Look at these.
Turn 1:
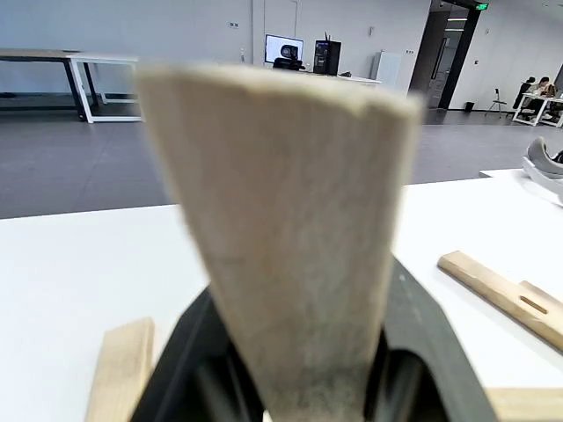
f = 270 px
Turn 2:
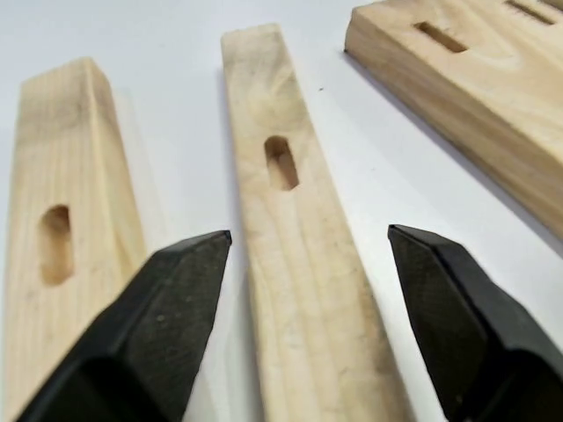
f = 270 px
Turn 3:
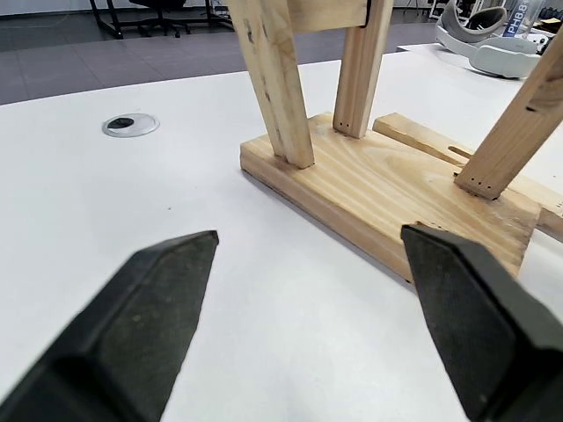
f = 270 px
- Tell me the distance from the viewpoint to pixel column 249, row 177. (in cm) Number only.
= 27.3
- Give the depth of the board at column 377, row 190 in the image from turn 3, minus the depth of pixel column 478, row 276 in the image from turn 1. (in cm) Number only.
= -10.3
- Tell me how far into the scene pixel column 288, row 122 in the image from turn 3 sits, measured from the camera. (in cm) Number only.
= 20.8
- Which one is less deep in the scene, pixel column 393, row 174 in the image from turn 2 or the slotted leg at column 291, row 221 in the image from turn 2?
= slotted leg at column 291, row 221 in the image from turn 2
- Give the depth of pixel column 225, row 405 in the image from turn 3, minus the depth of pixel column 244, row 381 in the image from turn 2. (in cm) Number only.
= 4.3
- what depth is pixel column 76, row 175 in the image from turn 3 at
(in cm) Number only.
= 24.8
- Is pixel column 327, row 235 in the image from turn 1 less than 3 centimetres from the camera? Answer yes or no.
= no
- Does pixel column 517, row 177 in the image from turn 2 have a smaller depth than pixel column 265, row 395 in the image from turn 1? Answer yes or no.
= no
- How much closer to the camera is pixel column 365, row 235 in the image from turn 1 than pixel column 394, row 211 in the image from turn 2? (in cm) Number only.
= 8.1
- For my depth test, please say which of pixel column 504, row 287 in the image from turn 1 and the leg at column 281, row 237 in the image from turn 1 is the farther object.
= pixel column 504, row 287 in the image from turn 1
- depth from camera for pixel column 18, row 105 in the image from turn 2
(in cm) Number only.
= 14.2
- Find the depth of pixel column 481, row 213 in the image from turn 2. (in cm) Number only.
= 12.8
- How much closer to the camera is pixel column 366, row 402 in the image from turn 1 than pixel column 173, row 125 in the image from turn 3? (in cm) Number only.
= 27.1
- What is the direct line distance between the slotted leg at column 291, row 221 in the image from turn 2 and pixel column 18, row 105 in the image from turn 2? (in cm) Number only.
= 16.6
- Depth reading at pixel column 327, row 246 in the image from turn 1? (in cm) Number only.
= 4.8
